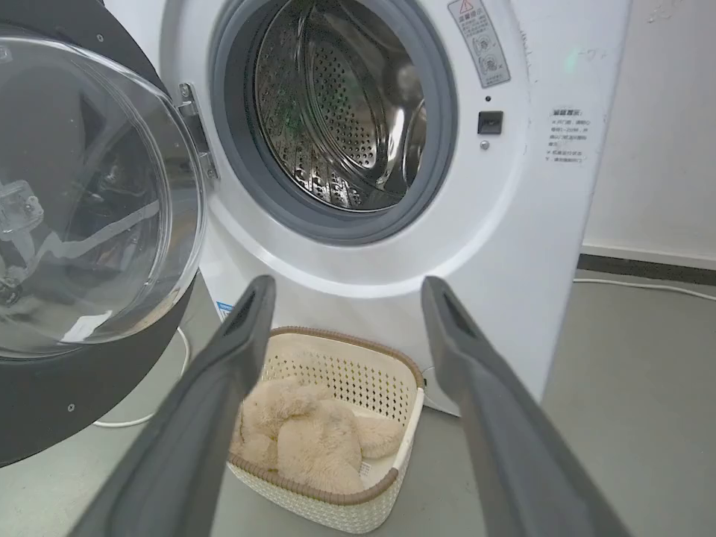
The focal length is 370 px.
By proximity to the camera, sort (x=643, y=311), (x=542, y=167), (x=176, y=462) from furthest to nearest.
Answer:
(x=643, y=311), (x=542, y=167), (x=176, y=462)

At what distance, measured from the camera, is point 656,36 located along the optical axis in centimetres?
65.0

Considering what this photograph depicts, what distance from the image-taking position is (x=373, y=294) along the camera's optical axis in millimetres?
535

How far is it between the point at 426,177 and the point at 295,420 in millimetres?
376

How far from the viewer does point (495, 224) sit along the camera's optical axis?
40.0cm

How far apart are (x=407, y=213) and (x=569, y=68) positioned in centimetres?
21.3

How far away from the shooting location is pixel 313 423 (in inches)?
20.33

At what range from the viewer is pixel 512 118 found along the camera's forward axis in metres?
0.352

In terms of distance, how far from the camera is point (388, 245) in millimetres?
497

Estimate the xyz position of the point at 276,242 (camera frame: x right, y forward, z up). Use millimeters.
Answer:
(-133, 588, 43)

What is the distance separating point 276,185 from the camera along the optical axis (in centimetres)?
57.5

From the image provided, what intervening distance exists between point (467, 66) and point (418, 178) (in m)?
0.122

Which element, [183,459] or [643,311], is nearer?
[183,459]

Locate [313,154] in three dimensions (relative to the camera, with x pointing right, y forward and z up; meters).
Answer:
(-0.088, 0.715, 0.224)

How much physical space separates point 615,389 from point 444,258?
44.5 centimetres

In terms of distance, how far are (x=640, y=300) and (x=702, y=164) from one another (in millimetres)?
297

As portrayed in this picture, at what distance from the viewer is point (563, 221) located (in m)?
0.366

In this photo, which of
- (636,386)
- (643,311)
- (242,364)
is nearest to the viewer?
(242,364)

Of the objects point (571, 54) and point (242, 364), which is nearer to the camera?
point (242, 364)

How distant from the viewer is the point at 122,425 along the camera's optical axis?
68.0 cm

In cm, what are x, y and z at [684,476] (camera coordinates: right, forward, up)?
(46.1, 52.1, -29.4)

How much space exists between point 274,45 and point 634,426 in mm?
809

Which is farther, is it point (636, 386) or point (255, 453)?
point (636, 386)
